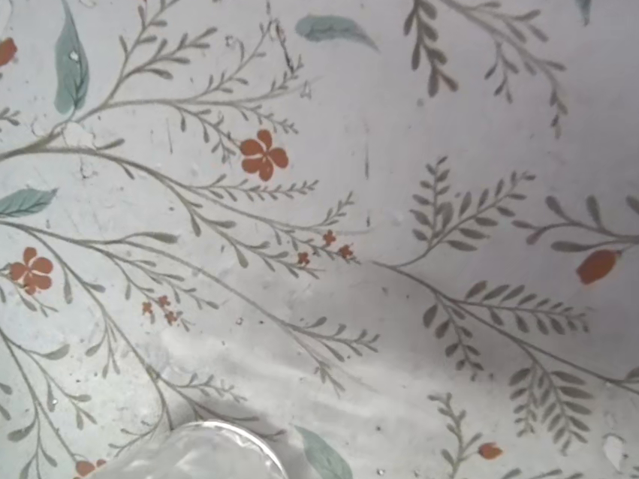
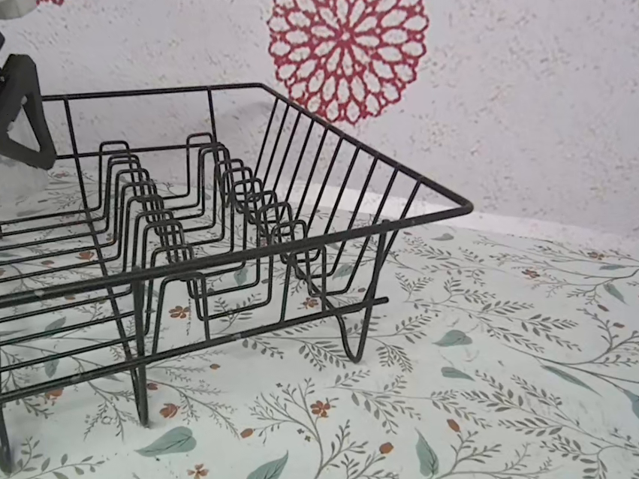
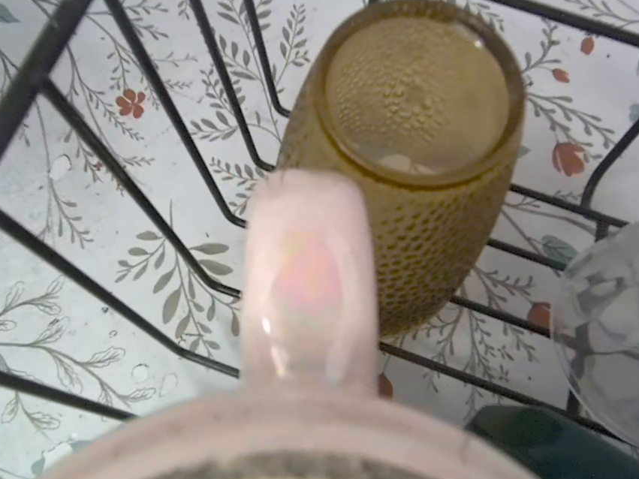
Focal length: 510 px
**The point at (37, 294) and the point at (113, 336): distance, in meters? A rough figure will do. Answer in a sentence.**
That's roughly 0.04 m.

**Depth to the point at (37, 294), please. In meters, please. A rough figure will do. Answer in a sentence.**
I'd estimate 0.20 m.

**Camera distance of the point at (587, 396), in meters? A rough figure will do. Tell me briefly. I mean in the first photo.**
Somewhere near 0.15 m.

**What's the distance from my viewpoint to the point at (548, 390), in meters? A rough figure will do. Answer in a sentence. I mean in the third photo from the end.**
It's about 0.16 m away.

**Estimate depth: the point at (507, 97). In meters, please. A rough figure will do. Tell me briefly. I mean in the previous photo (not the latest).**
About 0.56 m.

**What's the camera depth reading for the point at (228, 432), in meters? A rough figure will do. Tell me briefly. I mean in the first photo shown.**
Around 0.16 m.

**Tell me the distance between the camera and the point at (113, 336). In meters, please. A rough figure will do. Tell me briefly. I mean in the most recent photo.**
Roughly 0.19 m.

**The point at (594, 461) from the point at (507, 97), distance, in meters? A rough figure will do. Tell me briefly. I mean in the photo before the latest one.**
Estimated: 0.37 m.

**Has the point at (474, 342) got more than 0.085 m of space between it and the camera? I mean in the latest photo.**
yes

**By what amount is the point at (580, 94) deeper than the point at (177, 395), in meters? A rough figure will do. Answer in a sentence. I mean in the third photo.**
The point at (580, 94) is farther by 0.07 m.

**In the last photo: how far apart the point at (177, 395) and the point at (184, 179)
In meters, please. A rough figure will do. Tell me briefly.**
Straight line: 0.09 m.

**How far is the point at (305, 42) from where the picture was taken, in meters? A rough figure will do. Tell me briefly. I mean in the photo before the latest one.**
Roughly 0.57 m from the viewpoint.

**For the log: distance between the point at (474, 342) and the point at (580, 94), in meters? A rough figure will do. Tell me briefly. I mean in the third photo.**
Approximately 0.13 m.

